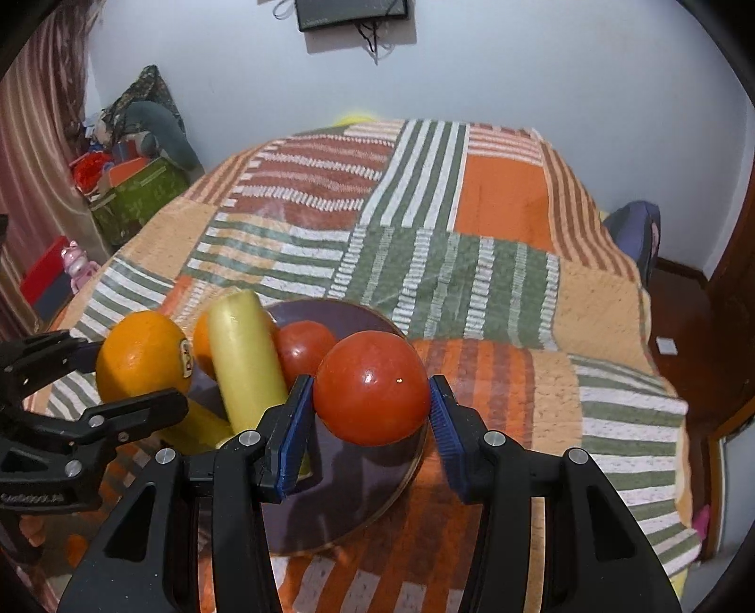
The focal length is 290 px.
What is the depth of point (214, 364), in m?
0.145
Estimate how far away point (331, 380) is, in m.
0.106
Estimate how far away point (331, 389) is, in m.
0.105
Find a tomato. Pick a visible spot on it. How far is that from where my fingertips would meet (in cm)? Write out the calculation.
Where the fingertips would meet: pixel (371, 393), depth ≈ 12.9 cm
Tomato: pixel (371, 392), depth ≈ 9.9 cm
Forward = object depth - fingertip depth = 9.9 - 12.9 = -3.0 cm
Right of the fingertips ≈ 0.0 cm
Down from the fingertips ≈ -0.9 cm
Distance = √(forward² + right² + down²) = √((-3.0)² + 0.0² + (-0.9)²) = 3.1 cm
